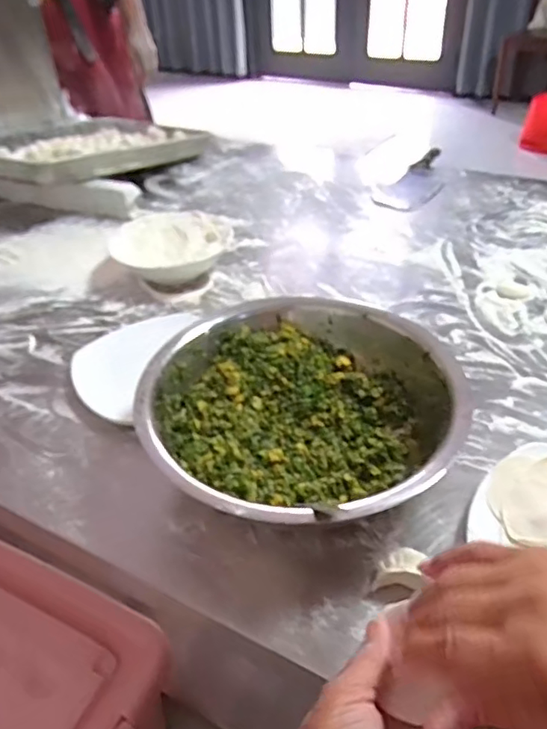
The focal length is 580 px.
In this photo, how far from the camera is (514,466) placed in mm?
511

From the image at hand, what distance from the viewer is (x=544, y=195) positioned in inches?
39.93

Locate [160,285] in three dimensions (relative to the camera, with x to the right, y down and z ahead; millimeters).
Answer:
(-159, -111, 811)

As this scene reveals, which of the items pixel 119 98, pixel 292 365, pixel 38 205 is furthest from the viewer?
pixel 119 98

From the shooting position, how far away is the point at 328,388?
0.594 meters

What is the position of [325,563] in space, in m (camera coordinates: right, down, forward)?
(0.042, 0.161, 0.466)

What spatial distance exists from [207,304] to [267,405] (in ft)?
0.808

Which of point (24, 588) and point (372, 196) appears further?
point (372, 196)

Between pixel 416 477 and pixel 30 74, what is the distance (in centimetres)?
112.1

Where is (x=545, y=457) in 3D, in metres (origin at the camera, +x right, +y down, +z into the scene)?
(0.245, 0.084, 0.518)

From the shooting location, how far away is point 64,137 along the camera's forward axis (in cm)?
120.6

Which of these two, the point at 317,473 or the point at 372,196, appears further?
the point at 372,196

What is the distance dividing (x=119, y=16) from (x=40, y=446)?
4.116 feet

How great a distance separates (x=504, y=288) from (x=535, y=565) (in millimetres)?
568

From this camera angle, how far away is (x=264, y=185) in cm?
107.9

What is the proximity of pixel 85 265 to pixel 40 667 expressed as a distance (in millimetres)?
541

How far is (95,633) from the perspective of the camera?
736 millimetres

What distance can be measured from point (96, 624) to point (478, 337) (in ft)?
1.983

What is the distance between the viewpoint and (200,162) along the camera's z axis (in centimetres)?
118.1

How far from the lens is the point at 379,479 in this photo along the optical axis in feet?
1.696

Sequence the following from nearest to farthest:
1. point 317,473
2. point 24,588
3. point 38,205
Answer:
point 317,473 < point 24,588 < point 38,205

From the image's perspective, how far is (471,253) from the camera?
33.73 inches

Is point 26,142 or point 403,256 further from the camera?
point 26,142
